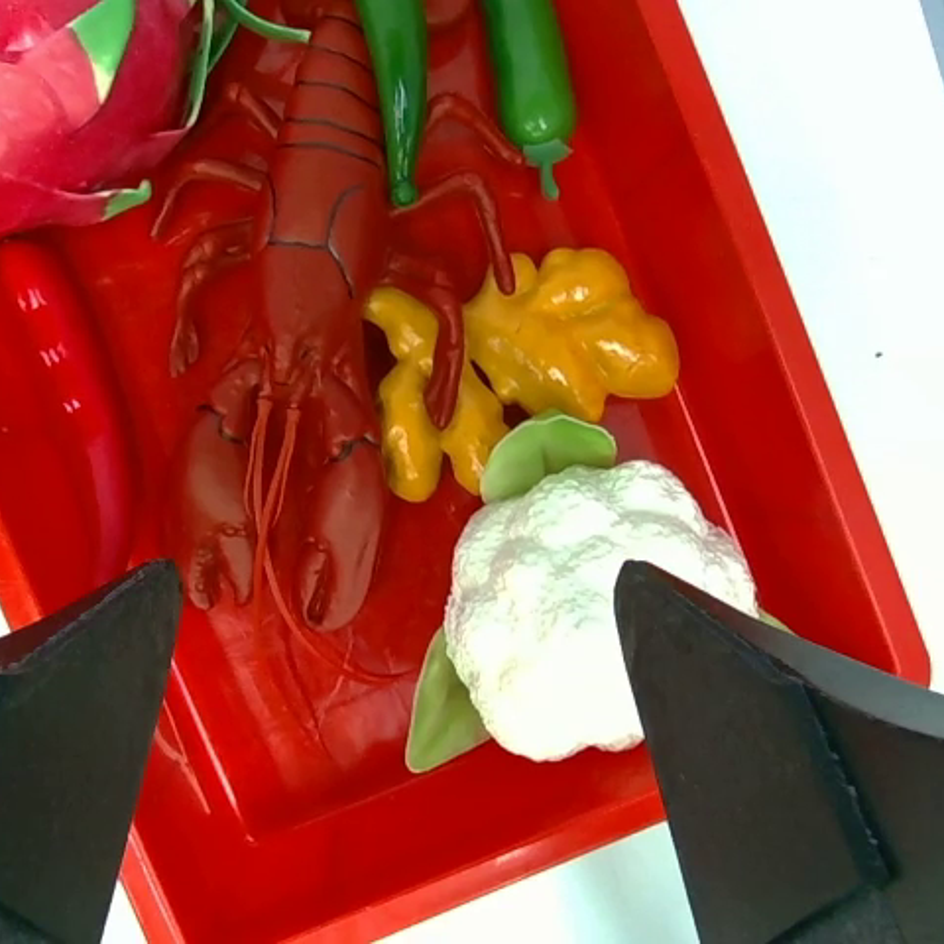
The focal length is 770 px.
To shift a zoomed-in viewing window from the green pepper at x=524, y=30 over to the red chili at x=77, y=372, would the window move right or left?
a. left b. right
a
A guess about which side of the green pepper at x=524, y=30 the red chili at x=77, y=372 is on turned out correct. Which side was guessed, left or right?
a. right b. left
b
